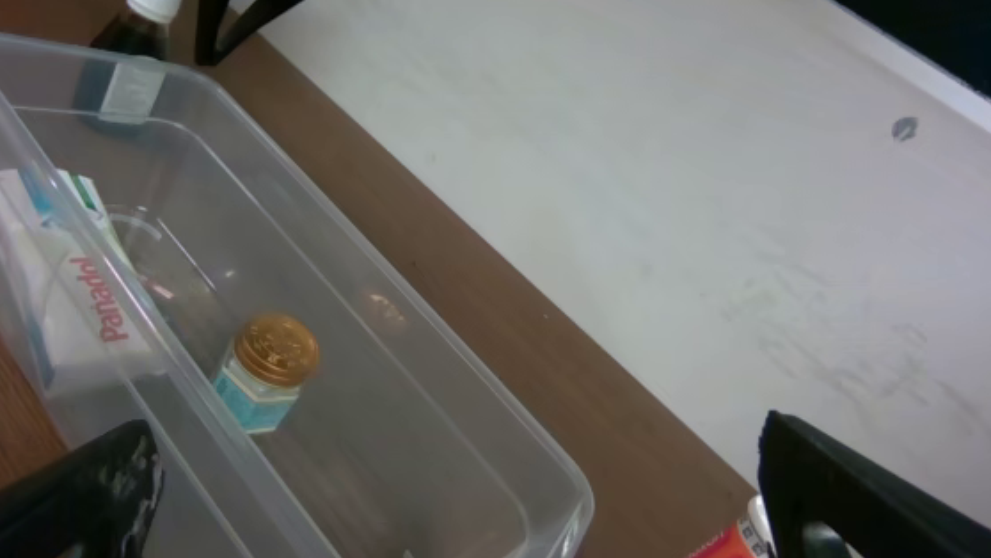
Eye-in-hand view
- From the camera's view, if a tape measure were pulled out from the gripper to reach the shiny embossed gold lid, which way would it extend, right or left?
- left
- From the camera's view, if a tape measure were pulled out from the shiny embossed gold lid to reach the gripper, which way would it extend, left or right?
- right
